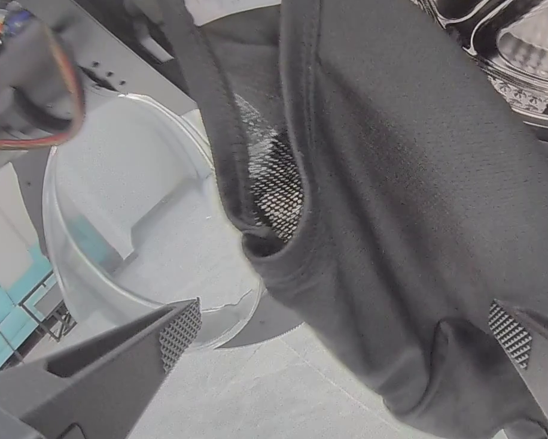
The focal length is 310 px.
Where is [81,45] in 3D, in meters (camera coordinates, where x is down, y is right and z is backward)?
(-0.051, -0.065, -0.084)

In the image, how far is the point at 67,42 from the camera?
0.081 m

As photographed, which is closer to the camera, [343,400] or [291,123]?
[291,123]

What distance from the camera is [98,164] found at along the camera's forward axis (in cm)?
33.5

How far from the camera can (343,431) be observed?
0.493 m

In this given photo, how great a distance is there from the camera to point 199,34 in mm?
89

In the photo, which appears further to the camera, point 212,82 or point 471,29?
point 471,29

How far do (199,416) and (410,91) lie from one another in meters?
0.892

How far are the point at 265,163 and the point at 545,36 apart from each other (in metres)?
0.507

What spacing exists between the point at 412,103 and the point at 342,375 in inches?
24.06

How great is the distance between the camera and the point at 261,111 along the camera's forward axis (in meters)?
0.097

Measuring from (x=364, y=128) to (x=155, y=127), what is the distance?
27.0 cm

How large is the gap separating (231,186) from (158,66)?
5.7 cm

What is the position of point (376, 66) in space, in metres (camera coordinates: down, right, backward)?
(-0.047, 0.031, -0.084)

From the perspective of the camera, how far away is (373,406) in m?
0.492

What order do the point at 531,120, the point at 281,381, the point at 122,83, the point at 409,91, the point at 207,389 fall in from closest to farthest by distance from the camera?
1. the point at 409,91
2. the point at 122,83
3. the point at 531,120
4. the point at 281,381
5. the point at 207,389

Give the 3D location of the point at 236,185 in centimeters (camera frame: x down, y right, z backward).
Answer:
(-1.1, -1.2, -10.2)

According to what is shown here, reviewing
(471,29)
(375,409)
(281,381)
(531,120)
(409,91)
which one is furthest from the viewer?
(281,381)

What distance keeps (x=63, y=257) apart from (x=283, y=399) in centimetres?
49.8

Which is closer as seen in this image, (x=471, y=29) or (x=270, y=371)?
(x=471, y=29)

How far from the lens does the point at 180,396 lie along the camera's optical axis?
2.809 ft

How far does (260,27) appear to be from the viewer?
3.45 inches

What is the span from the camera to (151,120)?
0.994 feet
